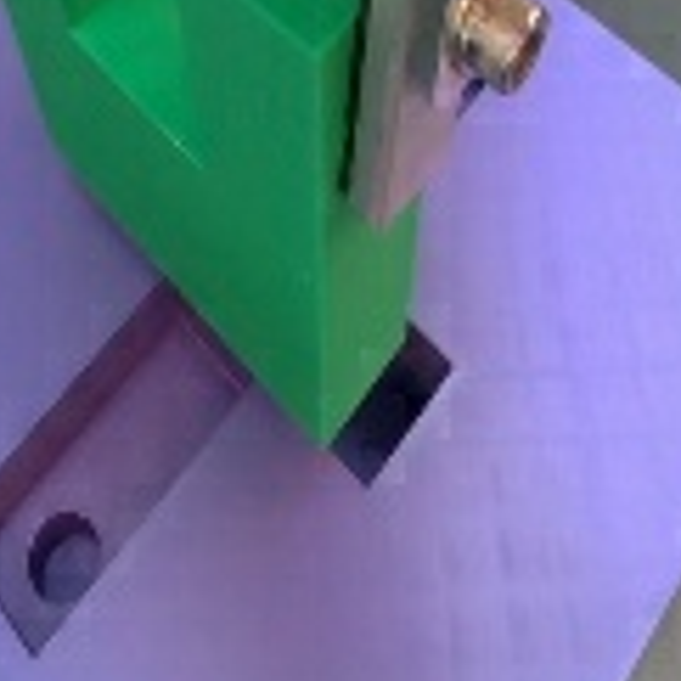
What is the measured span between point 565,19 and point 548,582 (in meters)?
0.130

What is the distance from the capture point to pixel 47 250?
23.5cm

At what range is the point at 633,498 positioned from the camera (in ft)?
0.713

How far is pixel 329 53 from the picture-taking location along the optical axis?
118 millimetres

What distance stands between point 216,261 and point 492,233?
9.1 centimetres

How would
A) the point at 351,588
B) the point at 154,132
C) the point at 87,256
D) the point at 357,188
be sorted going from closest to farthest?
the point at 357,188, the point at 154,132, the point at 351,588, the point at 87,256

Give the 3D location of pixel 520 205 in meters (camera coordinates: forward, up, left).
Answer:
(0.245, 0.028, -0.049)

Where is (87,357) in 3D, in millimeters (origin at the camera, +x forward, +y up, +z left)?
(224, -3, 66)

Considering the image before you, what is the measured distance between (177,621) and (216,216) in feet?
0.248

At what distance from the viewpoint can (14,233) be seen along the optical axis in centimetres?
23.7

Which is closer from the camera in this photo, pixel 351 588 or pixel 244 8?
pixel 244 8

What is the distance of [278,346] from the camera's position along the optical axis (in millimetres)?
181

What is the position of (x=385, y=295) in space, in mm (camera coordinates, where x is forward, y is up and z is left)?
(180, 7, -9)

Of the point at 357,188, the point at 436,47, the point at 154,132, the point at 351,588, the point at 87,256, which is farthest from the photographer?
the point at 87,256

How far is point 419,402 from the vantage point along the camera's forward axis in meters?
0.252

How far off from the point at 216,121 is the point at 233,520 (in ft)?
0.290

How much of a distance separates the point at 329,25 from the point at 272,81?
0.013m

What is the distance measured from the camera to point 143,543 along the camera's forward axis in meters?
0.208

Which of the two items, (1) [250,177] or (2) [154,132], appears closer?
(1) [250,177]

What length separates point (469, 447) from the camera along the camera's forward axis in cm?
22.0

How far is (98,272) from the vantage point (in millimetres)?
233
